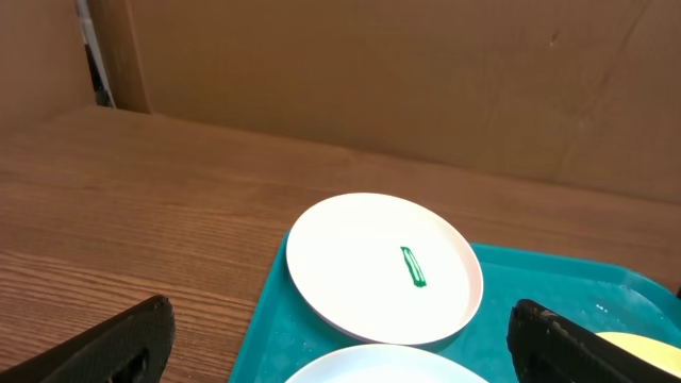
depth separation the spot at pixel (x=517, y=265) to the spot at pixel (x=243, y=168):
0.121 meters.
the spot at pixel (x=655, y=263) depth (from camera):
0.428 meters.
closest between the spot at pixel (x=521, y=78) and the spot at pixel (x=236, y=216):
The spot at pixel (x=236, y=216).
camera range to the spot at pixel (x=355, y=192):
0.485 meters.
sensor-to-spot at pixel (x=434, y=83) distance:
0.552 meters.
